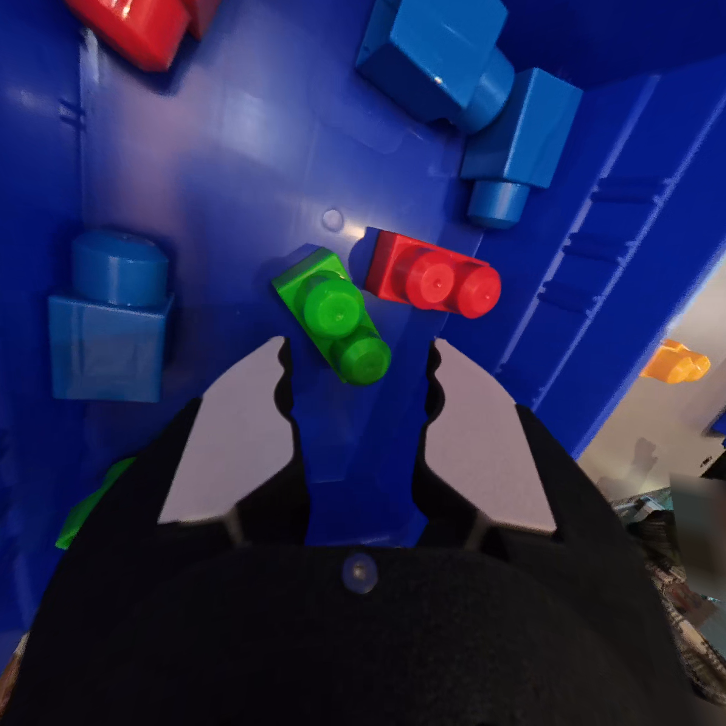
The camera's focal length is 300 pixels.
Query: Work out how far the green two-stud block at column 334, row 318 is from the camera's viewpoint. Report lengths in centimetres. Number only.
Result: 12.3
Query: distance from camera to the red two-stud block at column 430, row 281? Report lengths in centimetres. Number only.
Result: 13.6
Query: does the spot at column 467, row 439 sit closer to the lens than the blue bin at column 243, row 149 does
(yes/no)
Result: Yes
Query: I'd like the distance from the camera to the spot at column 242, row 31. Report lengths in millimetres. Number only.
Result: 106
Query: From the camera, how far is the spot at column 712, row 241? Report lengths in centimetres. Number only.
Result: 10.7
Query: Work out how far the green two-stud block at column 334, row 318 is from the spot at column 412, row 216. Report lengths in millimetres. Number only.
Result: 79
